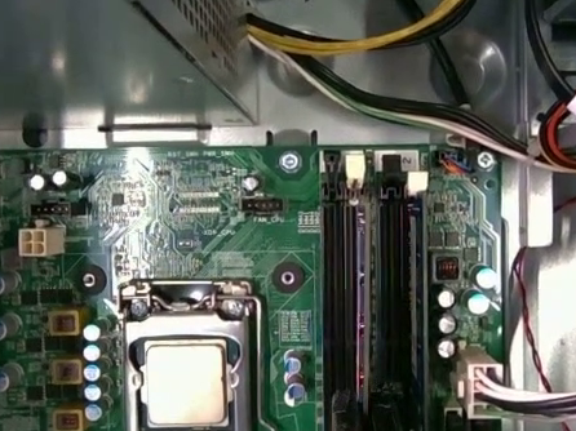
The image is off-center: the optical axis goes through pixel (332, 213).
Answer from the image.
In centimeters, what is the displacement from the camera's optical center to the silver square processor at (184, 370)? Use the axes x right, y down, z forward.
(-5.5, 5.8, 18.8)
